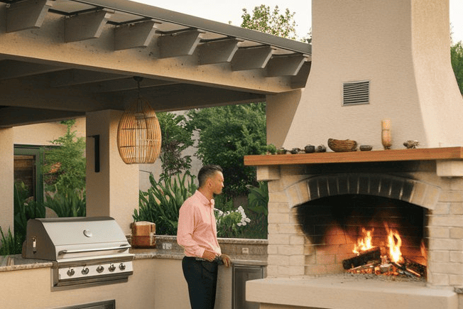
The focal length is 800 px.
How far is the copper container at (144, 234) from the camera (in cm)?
825.0
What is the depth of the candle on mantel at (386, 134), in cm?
589.8
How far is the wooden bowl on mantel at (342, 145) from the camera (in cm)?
602.0
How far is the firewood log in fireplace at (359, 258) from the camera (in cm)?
689.5
